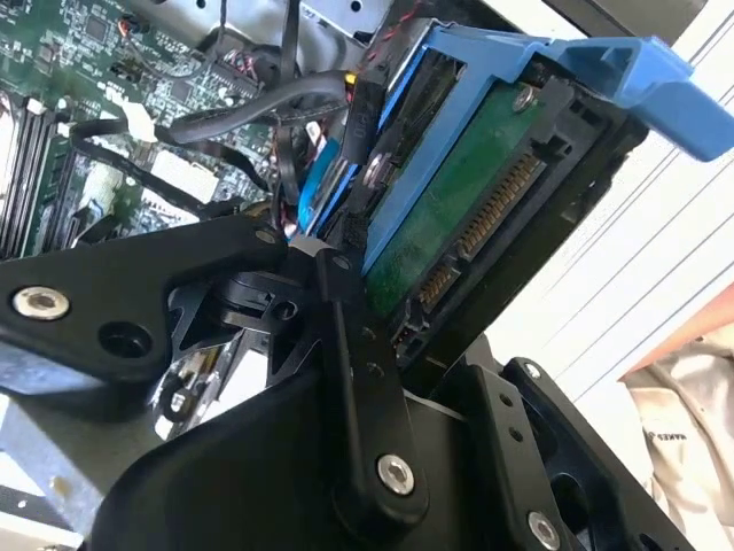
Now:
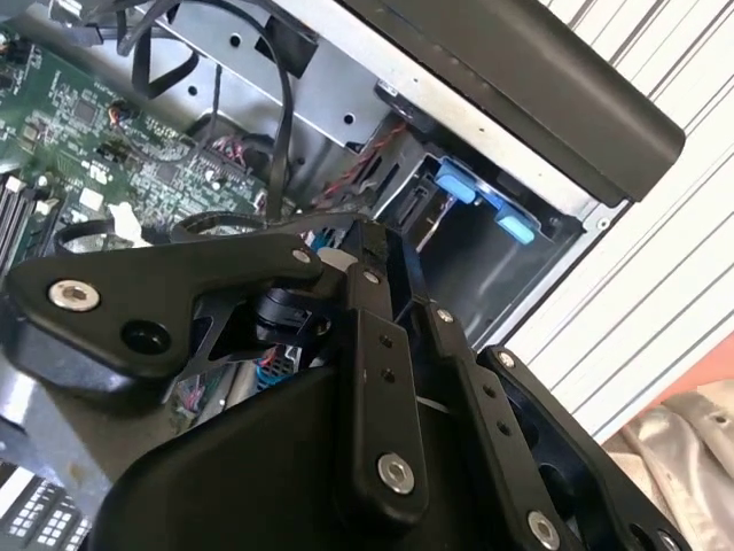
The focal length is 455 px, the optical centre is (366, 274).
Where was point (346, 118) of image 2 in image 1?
[353, 5]
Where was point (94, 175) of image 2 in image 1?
[110, 96]
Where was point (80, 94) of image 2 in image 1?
[90, 10]
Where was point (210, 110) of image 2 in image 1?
[218, 24]
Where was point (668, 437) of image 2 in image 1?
[701, 374]
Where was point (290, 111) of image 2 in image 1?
[296, 3]
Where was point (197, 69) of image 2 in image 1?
out of view
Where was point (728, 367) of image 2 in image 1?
out of view
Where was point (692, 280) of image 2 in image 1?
[730, 193]
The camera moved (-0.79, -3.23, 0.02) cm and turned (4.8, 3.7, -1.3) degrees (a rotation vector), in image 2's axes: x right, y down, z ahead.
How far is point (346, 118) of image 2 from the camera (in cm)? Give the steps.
Same point in image 1: (353, 5)
Lens distortion: small
With the camera's turn undone = (353, 5) rotated by (-4.8, -3.7, 1.3) degrees = (330, 53)
Shift in y = 53 - 118 = -65 px
Pixels from centre = 53 - 274 = -221 px
Depth = (focal length · move down - pixels from centre · move ahead) / shift = (455 · (-3.23) - (-221) · 0.02) / (-65) = (-1469.65 - (-4.42)) / (-65) = -1465.23 / (-65) = 22.5 cm
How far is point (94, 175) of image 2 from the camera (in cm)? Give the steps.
Same point in image 1: (110, 96)
Lens distortion: small
With the camera's turn undone = (110, 96) rotated by (-4.8, -3.7, 1.3) degrees = (82, 127)
Shift in y = 127 - 175 = -48 px
Pixels from centre = 127 - 274 = -147 px
Depth = (focal length · move down - pixels from centre · move ahead) / shift = (455 · (-3.23) - (-147) · 0.02) / (-48) = (-1469.65 - (-2.94)) / (-48) = -1466.71 / (-48) = 30.6 cm
